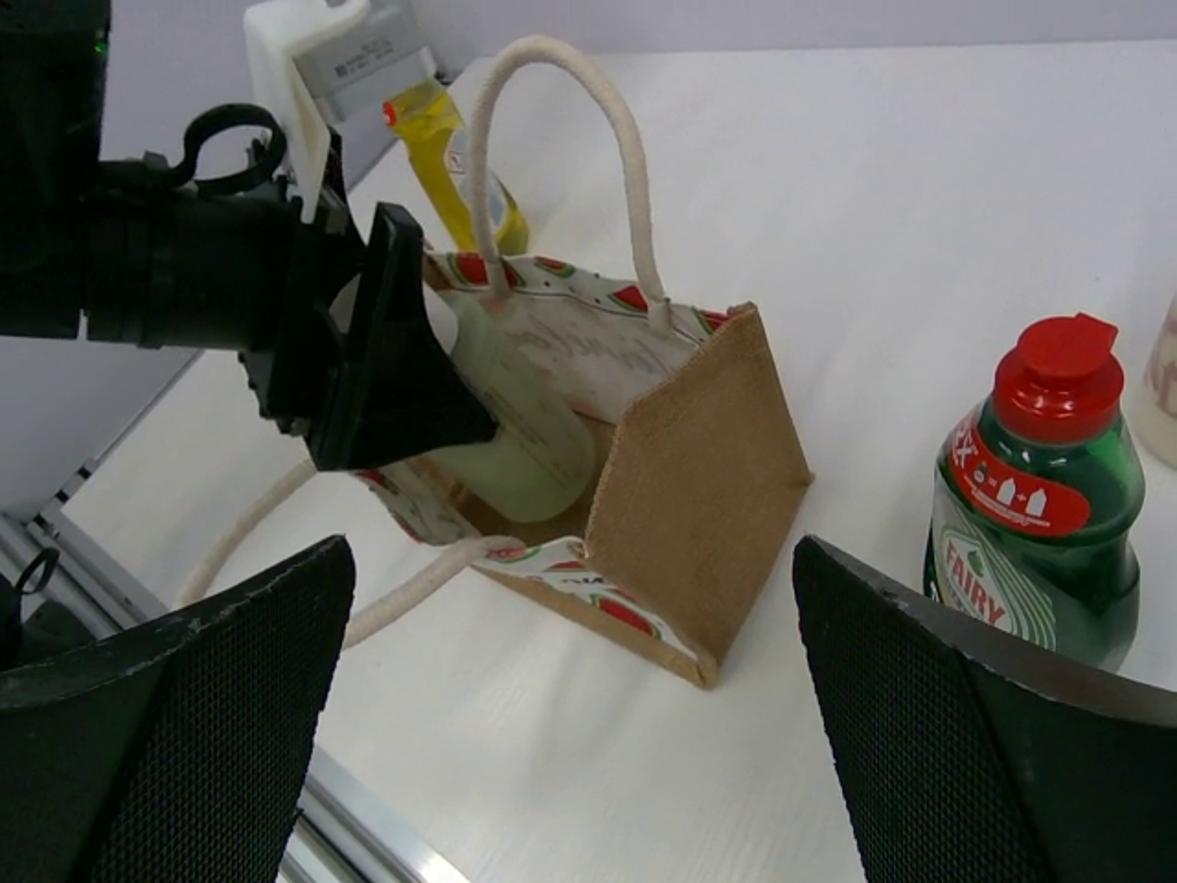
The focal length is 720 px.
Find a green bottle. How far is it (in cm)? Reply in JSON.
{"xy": [1039, 479], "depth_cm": 20.4}
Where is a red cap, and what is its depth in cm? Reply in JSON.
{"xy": [1060, 381], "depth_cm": 18.3}
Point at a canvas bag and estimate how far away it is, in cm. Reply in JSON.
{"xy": [659, 561], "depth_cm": 31.3}
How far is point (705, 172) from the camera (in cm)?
61.5
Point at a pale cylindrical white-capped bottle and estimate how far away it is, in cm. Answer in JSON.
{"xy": [534, 470], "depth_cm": 35.9}
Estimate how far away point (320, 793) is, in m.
0.423
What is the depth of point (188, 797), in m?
0.086
